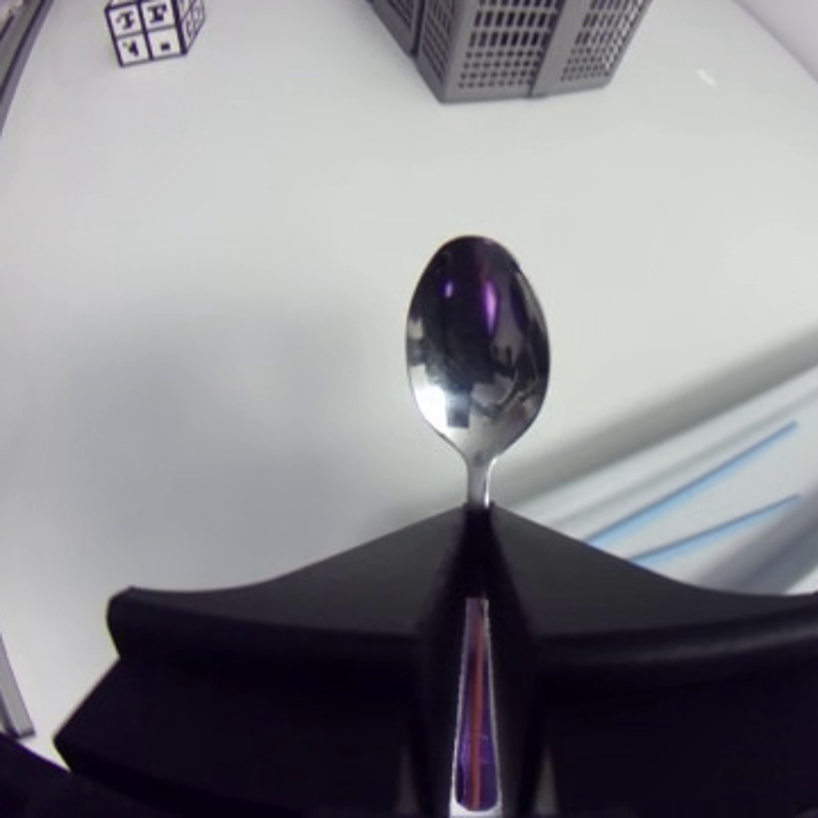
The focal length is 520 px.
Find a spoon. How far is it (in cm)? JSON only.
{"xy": [476, 319], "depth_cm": 9.9}
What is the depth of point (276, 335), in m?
0.227
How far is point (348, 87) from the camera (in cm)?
29.6
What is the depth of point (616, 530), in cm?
22.3
